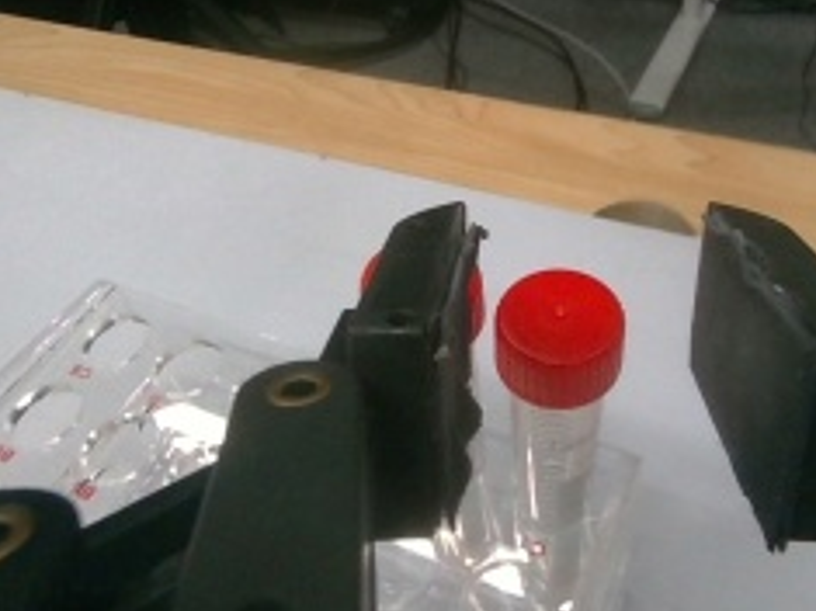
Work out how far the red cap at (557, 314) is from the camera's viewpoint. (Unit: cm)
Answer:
12 centimetres.
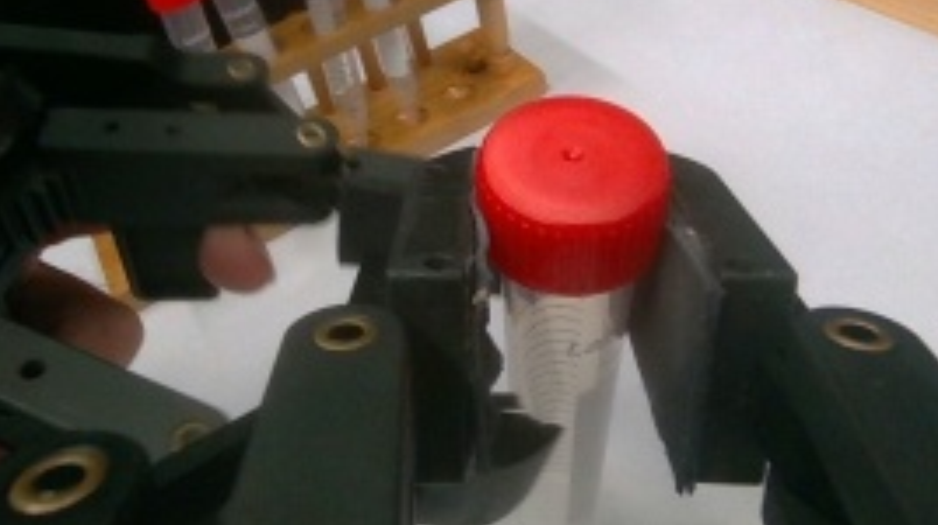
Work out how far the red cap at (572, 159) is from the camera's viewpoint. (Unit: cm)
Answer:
7 centimetres.
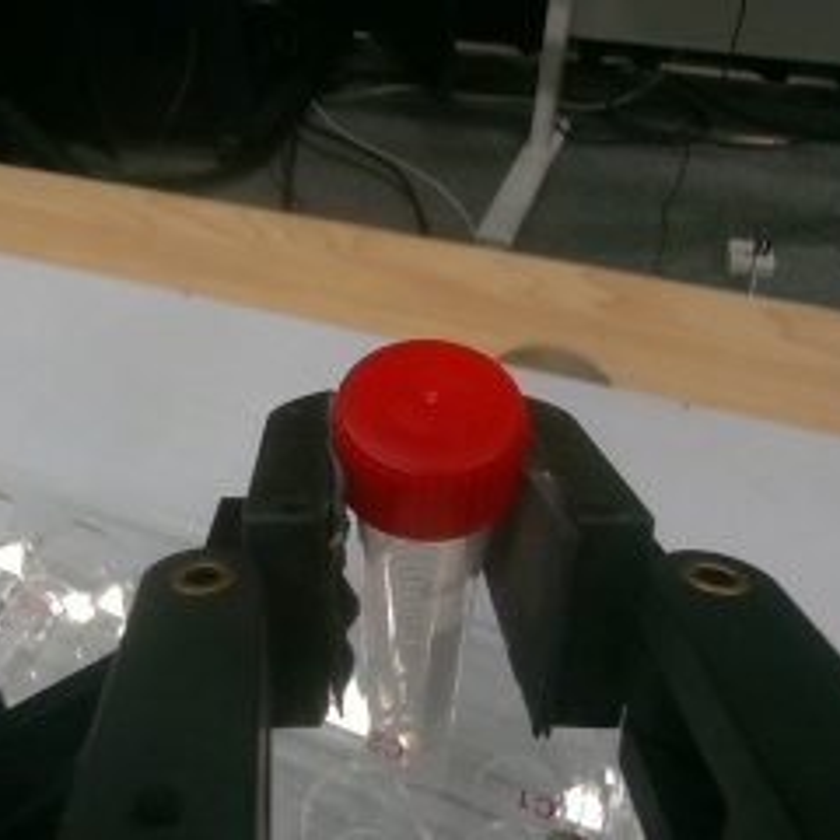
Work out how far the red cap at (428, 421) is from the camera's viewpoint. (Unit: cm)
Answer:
7 centimetres.
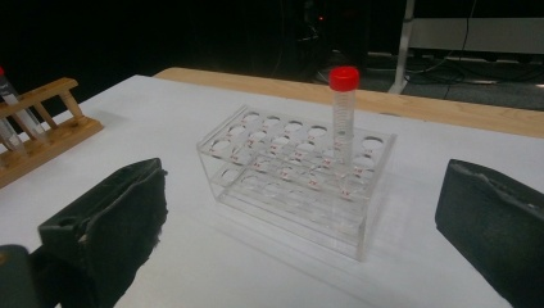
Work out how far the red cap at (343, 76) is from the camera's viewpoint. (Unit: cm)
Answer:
20 centimetres.
